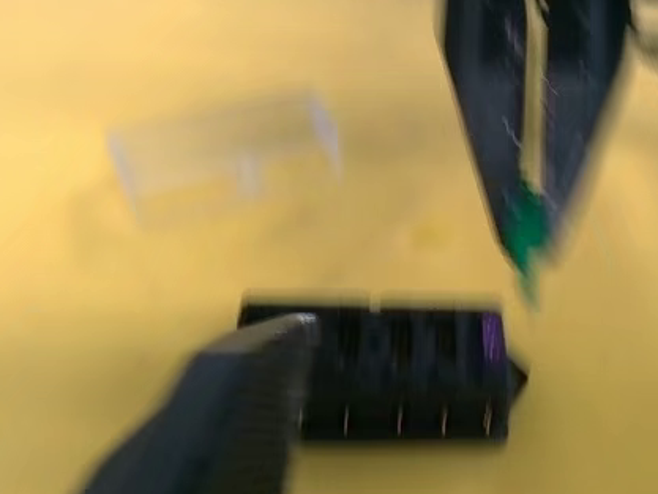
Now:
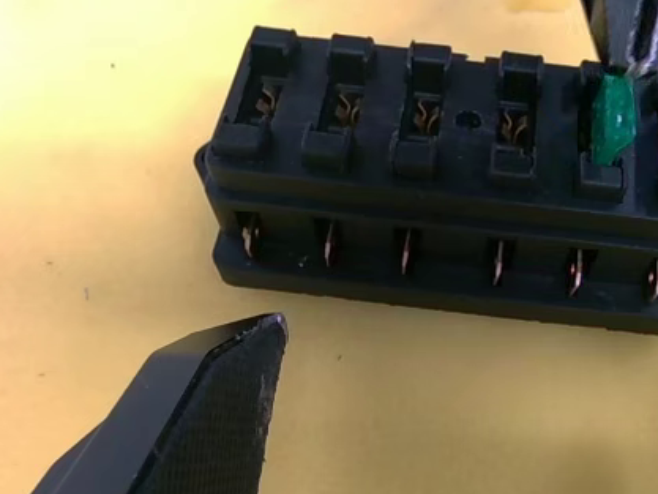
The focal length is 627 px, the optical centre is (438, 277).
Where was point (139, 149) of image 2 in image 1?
[175, 350]
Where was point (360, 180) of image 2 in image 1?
[322, 379]
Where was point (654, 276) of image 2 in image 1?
[487, 423]
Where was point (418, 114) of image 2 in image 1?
[353, 337]
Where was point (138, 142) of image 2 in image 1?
[174, 346]
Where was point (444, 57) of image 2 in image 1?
[366, 305]
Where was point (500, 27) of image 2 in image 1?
[401, 261]
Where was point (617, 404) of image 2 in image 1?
out of view
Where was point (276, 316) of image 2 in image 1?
on the gripper
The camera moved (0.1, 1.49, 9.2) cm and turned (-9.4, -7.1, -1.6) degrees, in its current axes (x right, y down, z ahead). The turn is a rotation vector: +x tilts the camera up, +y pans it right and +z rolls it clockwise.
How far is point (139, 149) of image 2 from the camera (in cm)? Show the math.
Same point in image 1: (175, 350)
Lens distortion: small
Corrected for the turn = (175, 350) rotated by (9.4, 7.1, 1.6) degrees = (263, 240)
Disparity in x = 263 - 139 = 124 px
Pixels from centre = 263 - 438 = -175 px
Depth = (focal length * move right - pixels from centre * move ahead) / disparity = (627 * 0.1 - (-175) * 9.2) / 124 = (62.7 - (-1610)) / 124 = 1672.7 / 124 = 13.5 cm
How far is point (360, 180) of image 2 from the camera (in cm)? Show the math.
Same point in image 1: (322, 379)
Lens distortion: small
Corrected for the turn = (322, 379) rotated by (9.4, 7.1, 1.6) degrees = (401, 272)
Disparity in y = 272 - 180 = 92 px
Pixels from centre = 272 - 277 = -5 px
Depth = (focal length * move down - pixels from centre * move ahead) / disparity = (627 * 1.49 - (-5) * 9.2) / 92 = (934.23 - (-46)) / 92 = 980.23 / 92 = 10.7 cm
